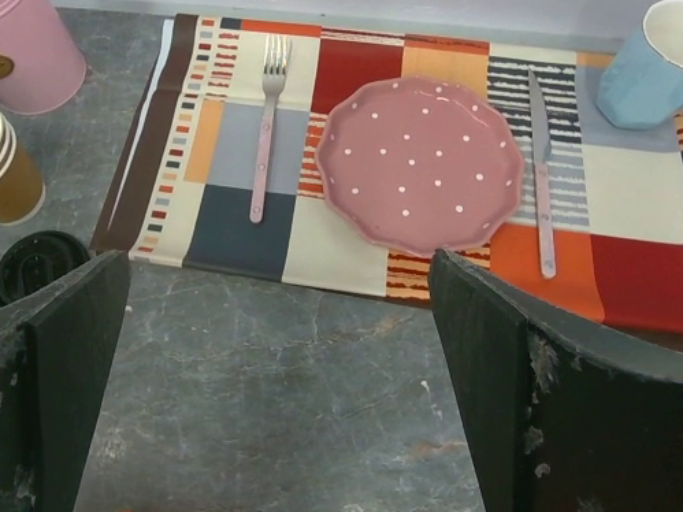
estimated width of the pink dotted plate = 192 mm
Euclidean distance the fork at column 277, row 56 to the placemat at column 638, row 259 = 407 mm
the placemat camera distance = 479 mm
the pink dotted plate z distance from camera = 526 mm
